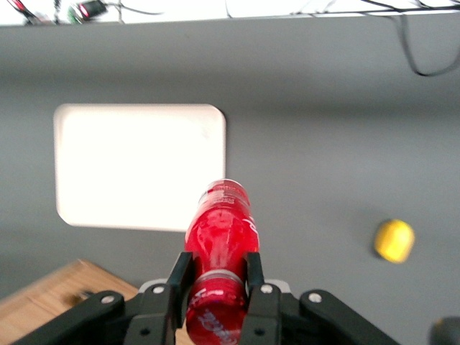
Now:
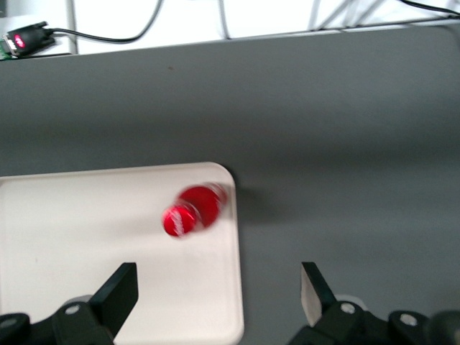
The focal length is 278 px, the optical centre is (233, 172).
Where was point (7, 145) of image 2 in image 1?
[73, 85]
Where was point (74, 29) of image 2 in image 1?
[119, 3]
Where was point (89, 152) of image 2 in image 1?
[128, 93]
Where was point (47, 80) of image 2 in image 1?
[102, 40]
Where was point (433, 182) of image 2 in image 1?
[367, 132]
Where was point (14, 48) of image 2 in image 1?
[81, 16]
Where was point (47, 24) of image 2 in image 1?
out of view
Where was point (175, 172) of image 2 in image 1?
[186, 112]
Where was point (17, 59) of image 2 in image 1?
[82, 24]
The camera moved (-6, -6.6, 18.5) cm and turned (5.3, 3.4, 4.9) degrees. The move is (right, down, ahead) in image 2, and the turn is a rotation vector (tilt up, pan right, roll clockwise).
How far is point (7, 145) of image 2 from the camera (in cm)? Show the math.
Match in image 1: (73, 85)
Lens distortion: small
Without the rotation = (73, 85) rotated by (-5.3, -3.4, -4.9) degrees = (48, 125)
Shift in x = 48 - 7 = 41 px
Pixels from centre = 48 - 233 = -185 px
Depth = (focal length · move right - pixels from centre · move ahead) / shift = (278 · (-6) - (-185) · 18.5) / 41 = (-1668 - (-3422.5)) / 41 = 1754.5 / 41 = 42.8 cm
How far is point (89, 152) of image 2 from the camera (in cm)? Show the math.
Match in image 1: (128, 93)
Lens distortion: small
Without the rotation = (128, 93) rotated by (-5.3, -3.4, -4.9) degrees = (106, 128)
Shift in y = 128 - 152 = -24 px
Pixels from centre = 128 - 172 = -44 px
Depth = (focal length · move down - pixels from centre · move ahead) / shift = (278 · (-6.6) - (-44) · 18.5) / (-24) = (-1834.8 - (-814)) / (-24) = -1020.8 / (-24) = 42.5 cm
